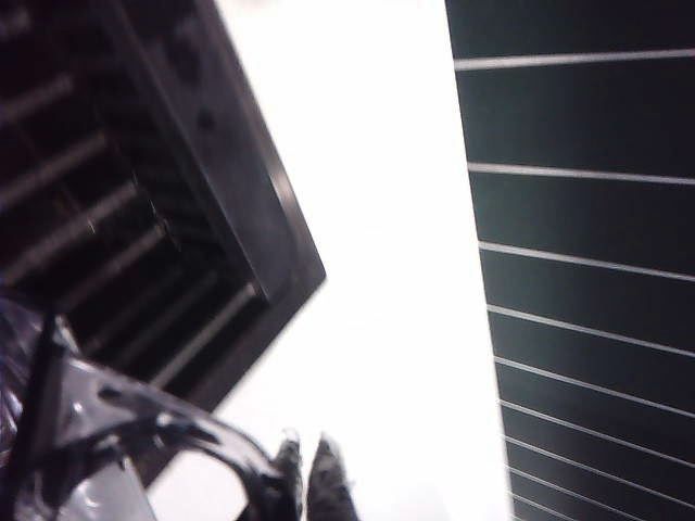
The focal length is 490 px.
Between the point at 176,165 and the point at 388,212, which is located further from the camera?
the point at 388,212

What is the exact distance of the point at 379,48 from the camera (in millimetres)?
329

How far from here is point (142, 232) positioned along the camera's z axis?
29.7cm

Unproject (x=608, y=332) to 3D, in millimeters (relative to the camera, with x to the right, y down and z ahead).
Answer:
(209, 60, 407)

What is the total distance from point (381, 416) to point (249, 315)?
0.722 feet

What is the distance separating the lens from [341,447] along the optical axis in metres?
0.41

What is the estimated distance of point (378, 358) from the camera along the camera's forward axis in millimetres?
433

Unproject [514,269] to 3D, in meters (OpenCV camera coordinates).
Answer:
(0.134, 0.009, 0.414)

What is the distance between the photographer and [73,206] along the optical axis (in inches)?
10.45

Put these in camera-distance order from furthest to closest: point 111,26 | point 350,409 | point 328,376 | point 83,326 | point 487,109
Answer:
1. point 350,409
2. point 328,376
3. point 487,109
4. point 83,326
5. point 111,26

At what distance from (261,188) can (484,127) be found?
0.543ft

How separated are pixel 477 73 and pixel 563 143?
71mm

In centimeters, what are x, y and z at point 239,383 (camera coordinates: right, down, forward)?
(-6.7, 7.3, 28.9)

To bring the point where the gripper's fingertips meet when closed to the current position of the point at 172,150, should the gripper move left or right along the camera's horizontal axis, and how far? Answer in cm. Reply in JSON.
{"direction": "left", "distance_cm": 7.9}

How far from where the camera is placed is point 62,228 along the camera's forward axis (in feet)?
0.86

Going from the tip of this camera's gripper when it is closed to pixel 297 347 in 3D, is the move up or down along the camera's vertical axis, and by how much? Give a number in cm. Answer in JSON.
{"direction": "down", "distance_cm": 2.3}

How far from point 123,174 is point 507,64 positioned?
0.24 m

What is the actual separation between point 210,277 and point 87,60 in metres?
0.13

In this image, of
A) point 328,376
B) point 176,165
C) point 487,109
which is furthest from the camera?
point 328,376

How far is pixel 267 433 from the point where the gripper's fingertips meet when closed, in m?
0.25

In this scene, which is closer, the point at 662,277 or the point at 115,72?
the point at 115,72

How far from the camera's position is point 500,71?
310 mm

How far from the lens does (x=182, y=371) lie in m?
0.26

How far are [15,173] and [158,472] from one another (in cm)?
16.5

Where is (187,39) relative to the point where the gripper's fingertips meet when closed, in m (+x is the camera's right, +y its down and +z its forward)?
(-0.065, -0.134, 0.124)

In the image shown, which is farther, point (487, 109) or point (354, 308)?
point (354, 308)

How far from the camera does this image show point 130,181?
0.28 meters
